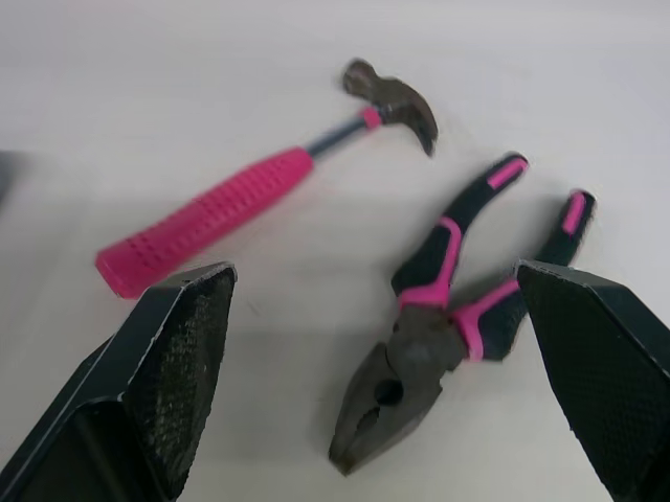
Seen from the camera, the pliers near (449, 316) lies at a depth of 148 millimetres.
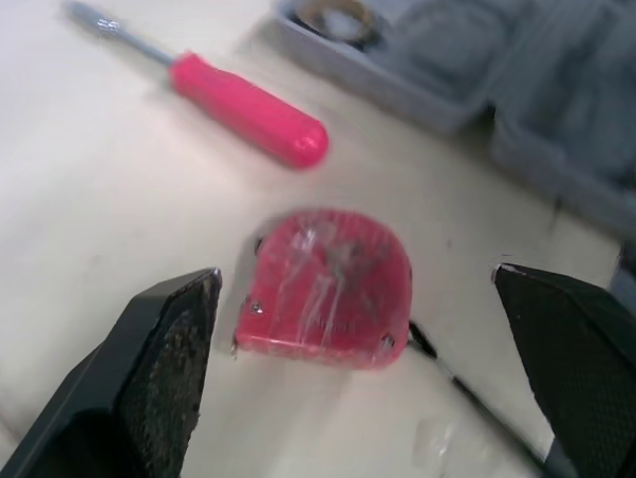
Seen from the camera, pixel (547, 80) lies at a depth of 201 millimetres.
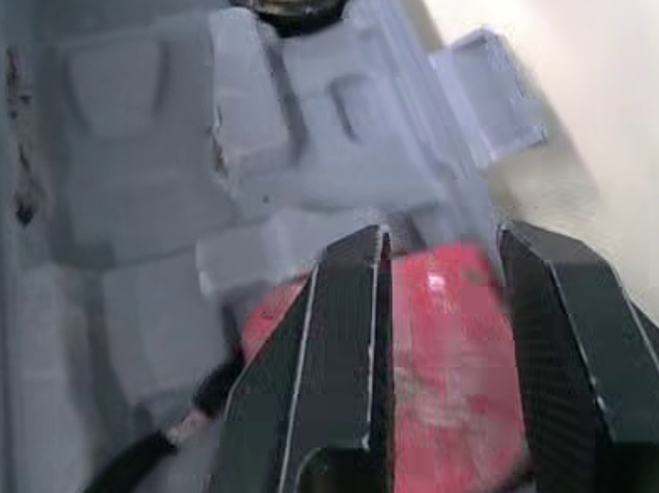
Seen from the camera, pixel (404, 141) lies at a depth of 179 millimetres.
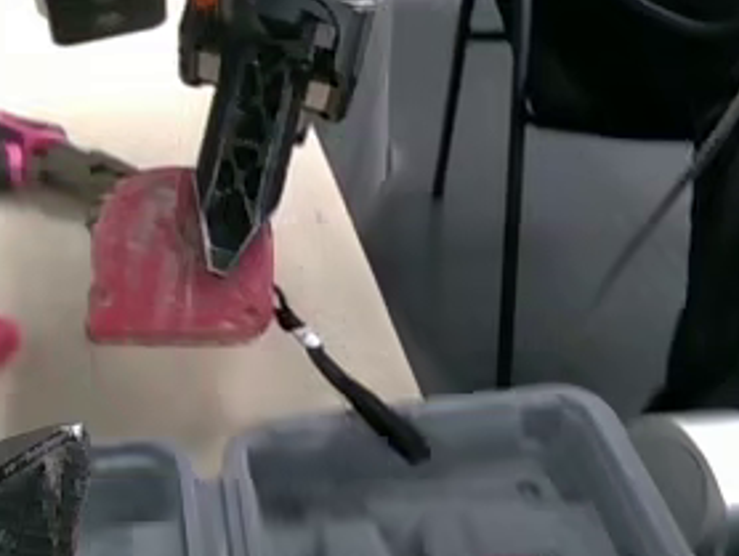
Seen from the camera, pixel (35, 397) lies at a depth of 332 millimetres.
